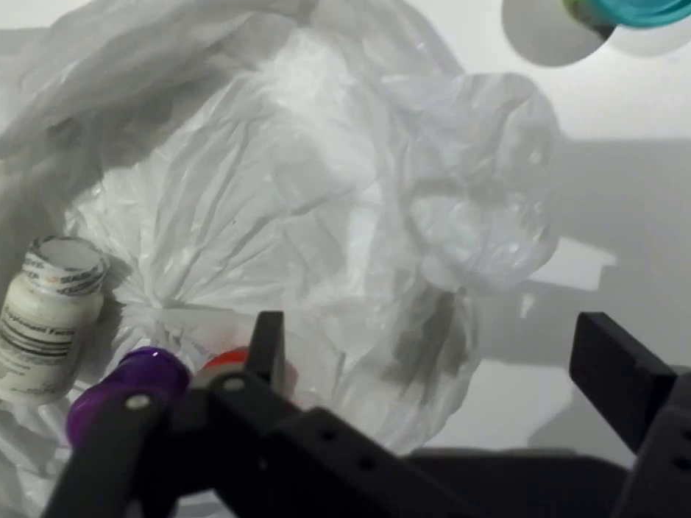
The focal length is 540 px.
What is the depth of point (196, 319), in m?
0.30
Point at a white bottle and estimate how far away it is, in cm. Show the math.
Pixel: (50, 313)
Opposite edges: (22, 403), (73, 237)
Span in pixels = √((73 - 22)² + (403 - 237)²) = 174 px
Physical span ≈ 9.1 cm
Distance from the camera = focal length · physical span / span in pixels = 540 · 9.1 / 174 = 28.2 cm
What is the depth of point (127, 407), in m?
0.10
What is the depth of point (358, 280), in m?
0.29
